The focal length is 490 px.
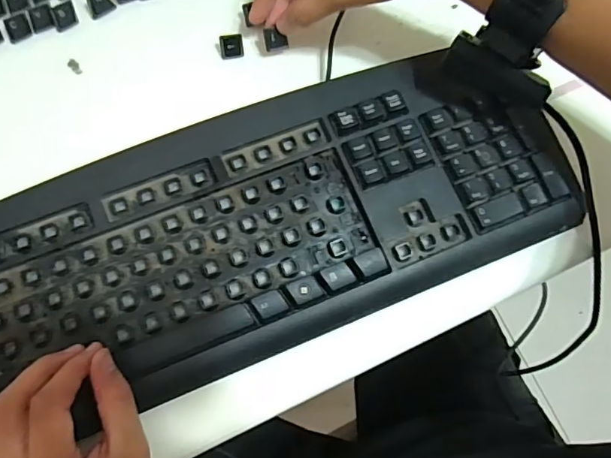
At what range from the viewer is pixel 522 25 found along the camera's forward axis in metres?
0.28

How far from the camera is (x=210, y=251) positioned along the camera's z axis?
330 millimetres

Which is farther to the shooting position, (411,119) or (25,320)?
(411,119)

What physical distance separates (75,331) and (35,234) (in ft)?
0.23

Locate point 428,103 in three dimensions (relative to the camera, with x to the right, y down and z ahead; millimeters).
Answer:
(89, -91, 359)

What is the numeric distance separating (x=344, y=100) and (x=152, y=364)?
219 millimetres

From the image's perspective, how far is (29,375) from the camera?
260 mm

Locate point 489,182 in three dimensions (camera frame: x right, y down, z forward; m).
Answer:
(0.128, -0.033, 0.348)

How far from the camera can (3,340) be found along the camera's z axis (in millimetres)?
301

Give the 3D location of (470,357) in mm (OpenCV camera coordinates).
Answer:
(173, 134, 532)

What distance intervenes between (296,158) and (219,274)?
9.7cm

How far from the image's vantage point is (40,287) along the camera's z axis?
12.31 inches

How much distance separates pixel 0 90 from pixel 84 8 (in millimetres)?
90

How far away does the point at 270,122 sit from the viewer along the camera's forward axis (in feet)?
1.15

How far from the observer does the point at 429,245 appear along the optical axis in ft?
1.13

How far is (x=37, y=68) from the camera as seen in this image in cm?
36.3

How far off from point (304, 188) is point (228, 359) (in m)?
0.12

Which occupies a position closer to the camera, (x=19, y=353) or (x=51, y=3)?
(x=19, y=353)

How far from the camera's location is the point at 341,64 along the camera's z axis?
37.5 centimetres

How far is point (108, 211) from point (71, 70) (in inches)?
4.90

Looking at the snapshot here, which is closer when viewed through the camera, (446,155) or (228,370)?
(228,370)
